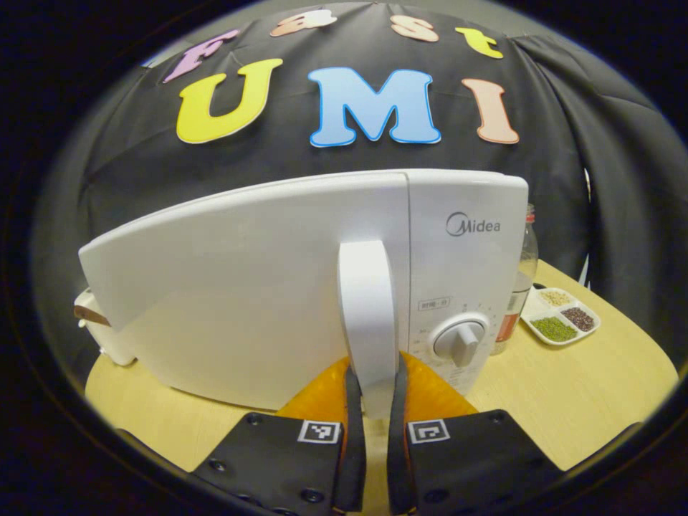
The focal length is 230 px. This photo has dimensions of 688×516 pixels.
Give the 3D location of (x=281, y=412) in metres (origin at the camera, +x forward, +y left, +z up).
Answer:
(0.076, 0.031, -0.076)

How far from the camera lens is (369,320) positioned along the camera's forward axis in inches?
3.49

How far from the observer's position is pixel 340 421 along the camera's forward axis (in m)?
0.071

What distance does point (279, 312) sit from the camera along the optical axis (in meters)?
0.130

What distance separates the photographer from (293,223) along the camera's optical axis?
10.7 centimetres

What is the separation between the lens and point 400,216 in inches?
4.14

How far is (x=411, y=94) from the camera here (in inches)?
19.57

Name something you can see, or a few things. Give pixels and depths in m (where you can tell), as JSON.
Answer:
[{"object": "clear bottle", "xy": [524, 279]}, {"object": "wooden table", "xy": [583, 387]}, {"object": "round control knob", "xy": [459, 338], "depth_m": 0.128}, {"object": "white microwave oven", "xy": [275, 287], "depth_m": 0.122}]

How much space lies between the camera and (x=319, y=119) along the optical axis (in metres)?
0.531

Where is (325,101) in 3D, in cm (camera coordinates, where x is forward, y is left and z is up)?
(50.5, 7.2, 50.4)

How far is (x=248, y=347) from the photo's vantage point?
0.145m

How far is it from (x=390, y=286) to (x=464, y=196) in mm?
65

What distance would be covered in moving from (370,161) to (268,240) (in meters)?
0.580

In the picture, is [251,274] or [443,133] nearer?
[251,274]

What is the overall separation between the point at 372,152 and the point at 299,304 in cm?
59.6

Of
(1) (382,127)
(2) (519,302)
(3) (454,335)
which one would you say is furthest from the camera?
(1) (382,127)

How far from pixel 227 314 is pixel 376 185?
0.413 feet

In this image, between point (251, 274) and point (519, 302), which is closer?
point (251, 274)
